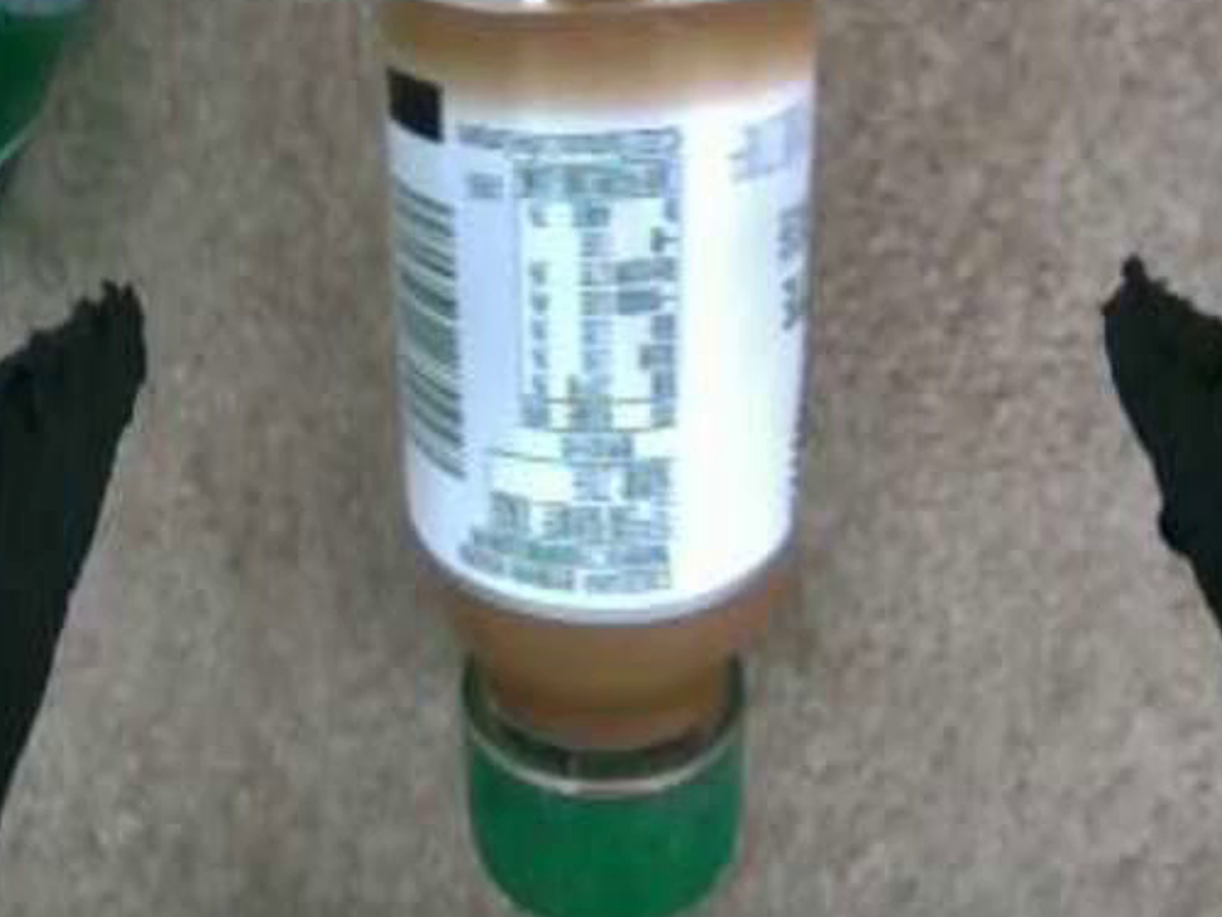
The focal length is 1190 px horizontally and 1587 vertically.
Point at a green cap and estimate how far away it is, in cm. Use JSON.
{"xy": [607, 844], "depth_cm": 15.2}
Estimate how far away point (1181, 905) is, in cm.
21.1
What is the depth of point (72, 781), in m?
0.22
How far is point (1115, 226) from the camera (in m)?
0.18
